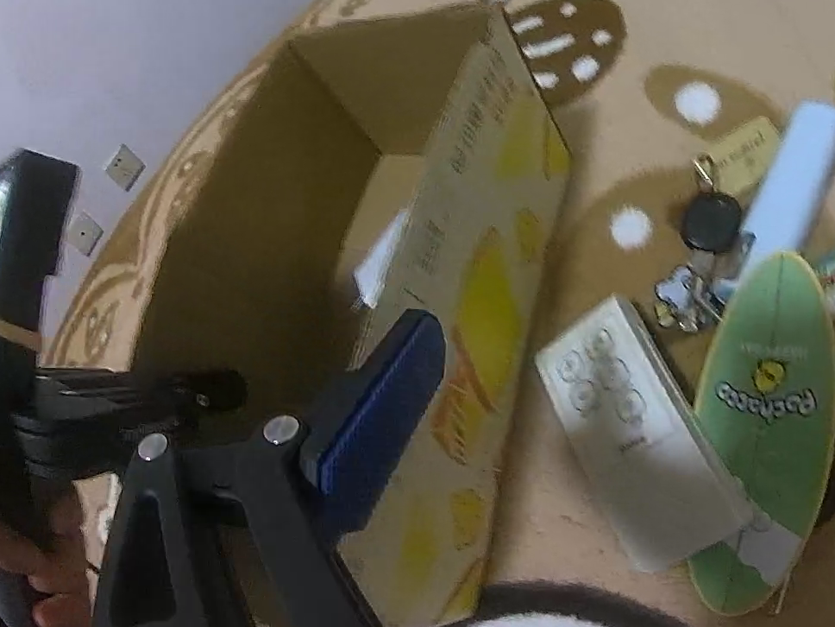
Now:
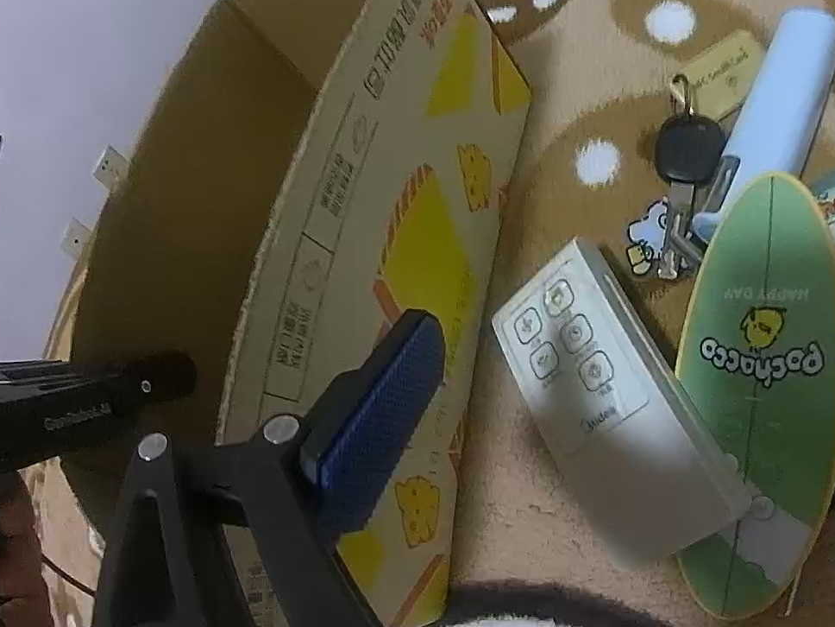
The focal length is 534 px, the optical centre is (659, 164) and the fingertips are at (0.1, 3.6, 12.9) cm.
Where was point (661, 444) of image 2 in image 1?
[679, 467]
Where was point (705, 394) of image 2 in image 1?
[718, 427]
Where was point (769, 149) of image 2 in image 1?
[779, 231]
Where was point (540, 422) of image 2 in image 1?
[576, 446]
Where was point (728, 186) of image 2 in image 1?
[744, 259]
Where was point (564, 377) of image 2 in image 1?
[601, 410]
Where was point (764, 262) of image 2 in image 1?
[772, 322]
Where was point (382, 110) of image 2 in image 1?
[463, 182]
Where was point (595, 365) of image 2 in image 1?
[629, 401]
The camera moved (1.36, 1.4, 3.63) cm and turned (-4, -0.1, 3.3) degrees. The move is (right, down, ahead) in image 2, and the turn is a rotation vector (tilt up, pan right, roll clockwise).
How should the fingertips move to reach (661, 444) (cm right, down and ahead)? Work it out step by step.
Same point in image 1: (679, 467)
Lens distortion: too large to triangulate
Depth ≈ 13.9 cm
Right of the camera ≈ 0.0 cm
Down from the camera ≈ 8.1 cm
Offset = (right, down, depth) - fingertips = (0.0, 8.1, 13.9) - (0.1, 3.6, 12.9) = (-0.1, 4.5, 1.0) cm
Is that point where the fingertips would close? no
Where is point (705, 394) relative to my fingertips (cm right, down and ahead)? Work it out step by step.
Same point in image 1: (718, 427)
Lens distortion: too large to triangulate
Depth ≈ 15.2 cm
Right of the camera ≈ 1.4 cm
Down from the camera ≈ 7.0 cm
Offset = (right, down, depth) - fingertips = (1.4, 7.0, 15.2) - (0.1, 3.6, 12.9) = (1.3, 3.4, 2.3) cm
Is that point where the fingertips would close? no
